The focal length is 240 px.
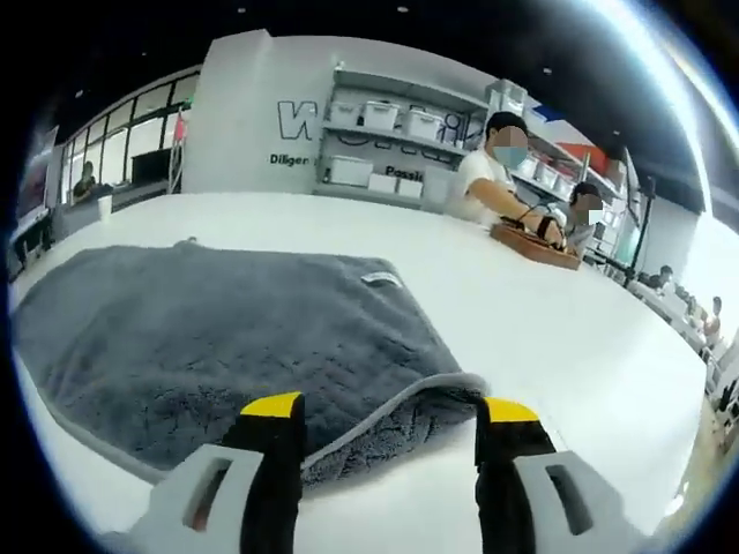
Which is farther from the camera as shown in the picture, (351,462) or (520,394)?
(520,394)

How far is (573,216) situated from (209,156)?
11.684ft

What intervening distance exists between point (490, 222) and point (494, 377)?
108.9 centimetres

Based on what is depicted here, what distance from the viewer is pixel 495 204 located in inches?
36.26

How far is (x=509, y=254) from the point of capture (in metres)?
0.68

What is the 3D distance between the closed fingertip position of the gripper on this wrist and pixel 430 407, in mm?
31

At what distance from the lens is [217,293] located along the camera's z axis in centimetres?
22.2

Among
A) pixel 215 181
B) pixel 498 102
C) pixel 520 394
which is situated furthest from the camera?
pixel 215 181

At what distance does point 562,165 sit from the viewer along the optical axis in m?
2.47

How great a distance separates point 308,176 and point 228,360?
265.5 cm

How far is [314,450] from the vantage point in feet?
0.37

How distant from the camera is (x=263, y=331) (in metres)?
0.19

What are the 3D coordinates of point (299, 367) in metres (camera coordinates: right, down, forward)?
(-0.062, 0.060, 0.169)

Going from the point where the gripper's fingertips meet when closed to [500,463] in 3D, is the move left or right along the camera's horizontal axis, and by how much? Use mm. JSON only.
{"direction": "right", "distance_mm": 26}

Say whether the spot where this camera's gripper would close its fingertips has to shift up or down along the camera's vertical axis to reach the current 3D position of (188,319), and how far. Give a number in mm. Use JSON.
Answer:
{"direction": "up", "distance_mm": 25}

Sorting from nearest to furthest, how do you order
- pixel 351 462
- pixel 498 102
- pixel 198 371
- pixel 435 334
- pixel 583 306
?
pixel 351 462, pixel 198 371, pixel 435 334, pixel 583 306, pixel 498 102

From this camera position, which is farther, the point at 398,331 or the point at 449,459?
the point at 398,331

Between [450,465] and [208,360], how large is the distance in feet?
0.62

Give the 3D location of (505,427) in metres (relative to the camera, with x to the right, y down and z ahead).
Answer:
(0.048, 0.054, 0.074)

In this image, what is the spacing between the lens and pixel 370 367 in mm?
183

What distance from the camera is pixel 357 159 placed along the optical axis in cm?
205.0

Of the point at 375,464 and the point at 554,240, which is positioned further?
the point at 554,240

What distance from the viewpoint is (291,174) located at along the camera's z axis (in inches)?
92.13

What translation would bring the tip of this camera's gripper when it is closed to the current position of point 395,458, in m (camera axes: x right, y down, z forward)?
(-0.003, 0.048, -0.006)

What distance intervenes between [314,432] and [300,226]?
0.48 meters

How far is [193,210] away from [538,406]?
2.913ft

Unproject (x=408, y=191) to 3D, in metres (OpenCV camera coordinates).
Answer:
(0.256, -0.946, 2.260)
